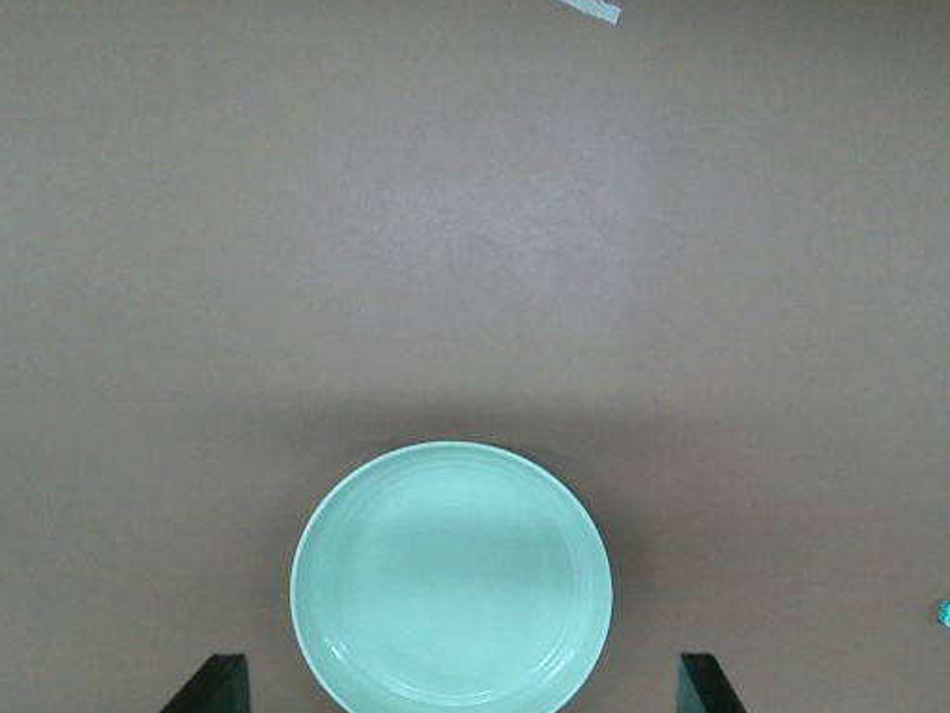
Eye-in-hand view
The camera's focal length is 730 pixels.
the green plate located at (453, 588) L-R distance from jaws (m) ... left: 0.03
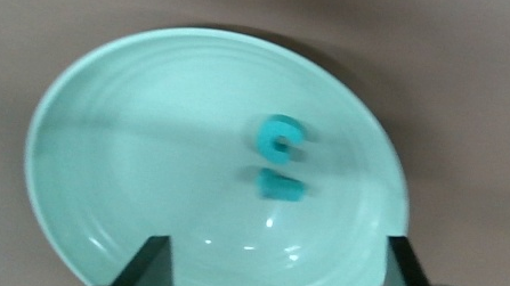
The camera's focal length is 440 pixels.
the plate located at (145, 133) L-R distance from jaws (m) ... left: 0.08
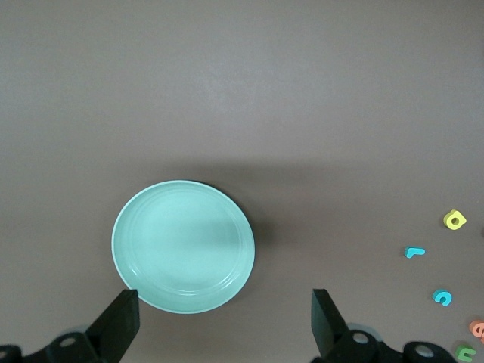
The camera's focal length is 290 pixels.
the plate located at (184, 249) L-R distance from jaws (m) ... left: 0.08
